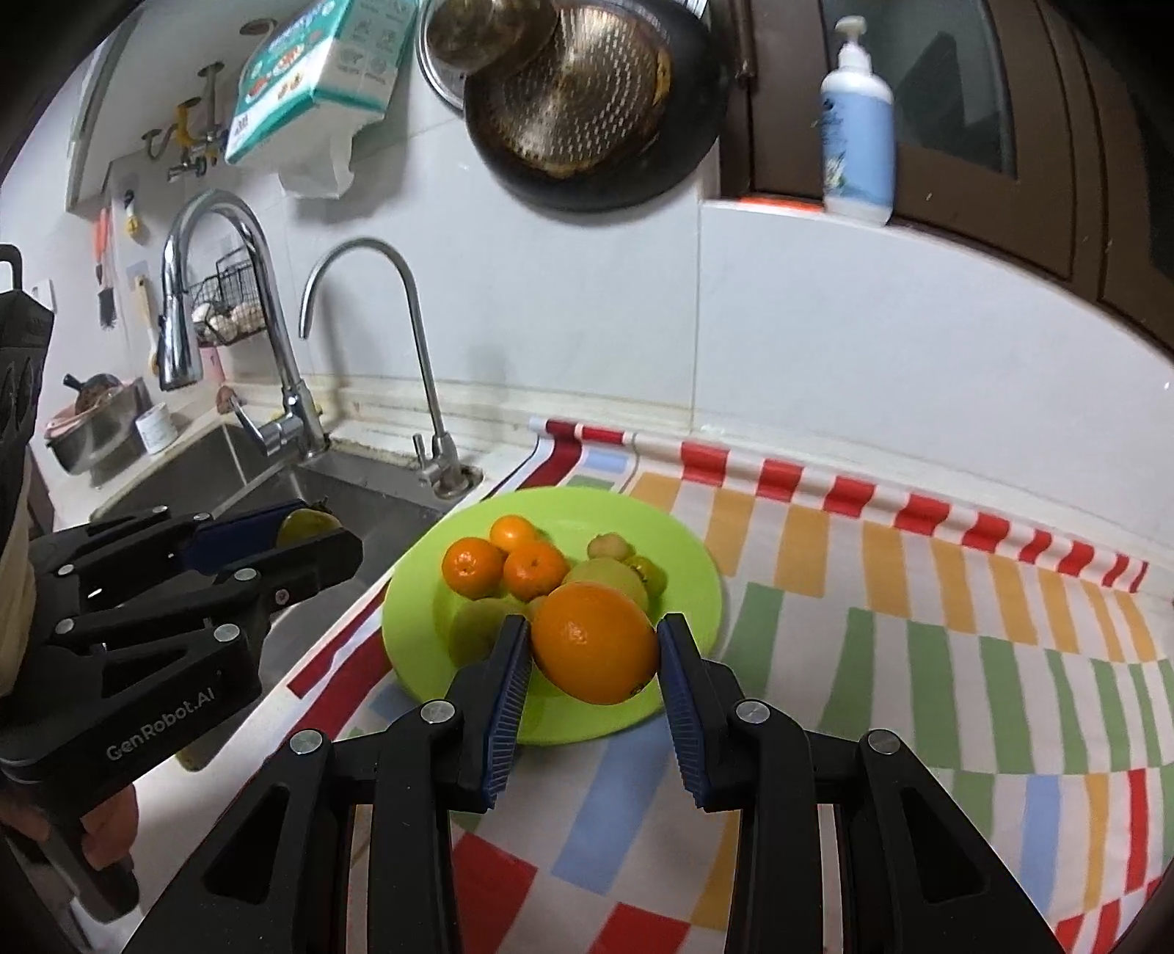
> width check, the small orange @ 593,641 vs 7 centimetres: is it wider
No.
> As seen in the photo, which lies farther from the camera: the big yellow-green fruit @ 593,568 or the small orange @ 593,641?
The big yellow-green fruit.
